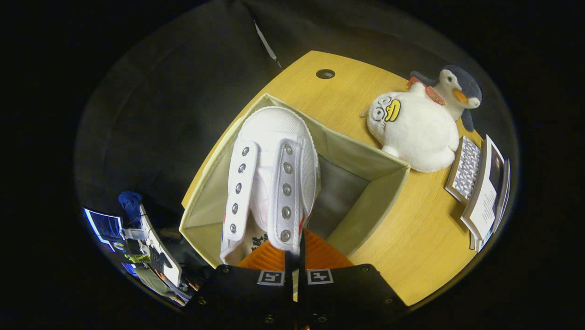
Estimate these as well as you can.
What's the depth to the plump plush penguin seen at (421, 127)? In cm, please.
17.0 cm or so.
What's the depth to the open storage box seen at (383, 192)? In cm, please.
14.6 cm or so.
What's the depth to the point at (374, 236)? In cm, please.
24.3 cm or so.
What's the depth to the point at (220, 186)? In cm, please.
21.7 cm or so.
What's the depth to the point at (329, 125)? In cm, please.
33.8 cm or so.
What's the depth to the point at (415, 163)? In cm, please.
20.4 cm or so.
